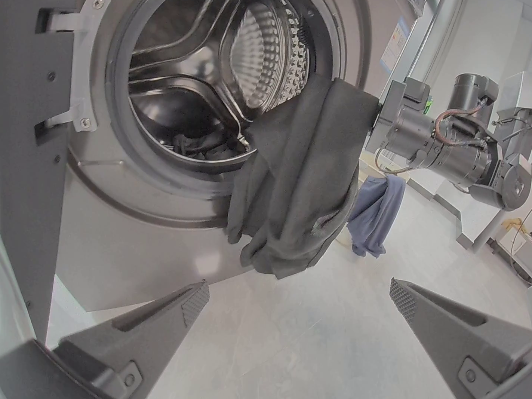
**Question:** Across, is the cloth near column 297, row 189 bigger than 10 centimetres?
**Answer:** Yep

